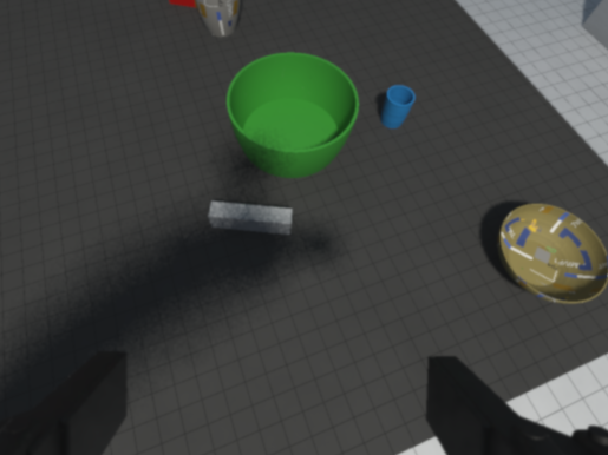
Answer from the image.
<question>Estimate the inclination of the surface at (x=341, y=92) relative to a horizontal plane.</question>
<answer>84°</answer>
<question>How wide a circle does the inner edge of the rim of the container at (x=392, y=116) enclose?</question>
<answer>2.9 cm</answer>
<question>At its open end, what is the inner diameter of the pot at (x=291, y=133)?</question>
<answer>13.9 cm</answer>
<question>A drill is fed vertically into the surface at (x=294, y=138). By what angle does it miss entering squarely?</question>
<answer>0°</answer>
